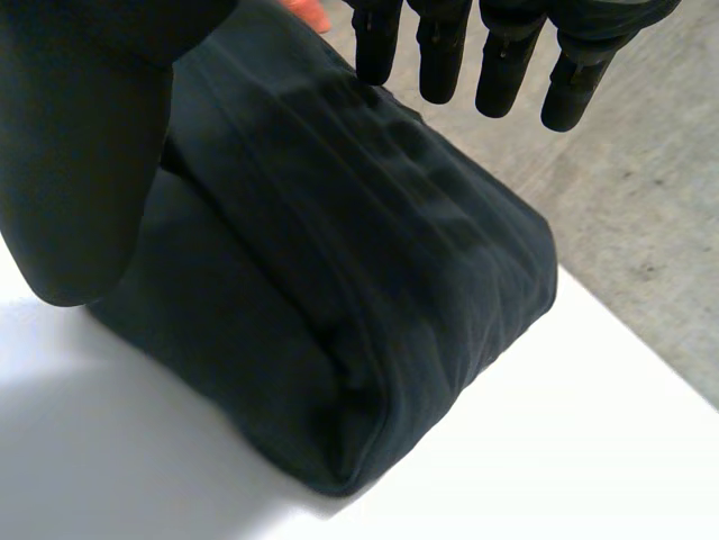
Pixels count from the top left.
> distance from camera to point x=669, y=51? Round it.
approximately 58 cm
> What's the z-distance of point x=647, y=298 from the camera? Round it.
approximately 61 cm
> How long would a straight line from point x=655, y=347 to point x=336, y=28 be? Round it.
approximately 79 cm
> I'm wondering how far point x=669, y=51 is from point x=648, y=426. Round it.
approximately 52 cm
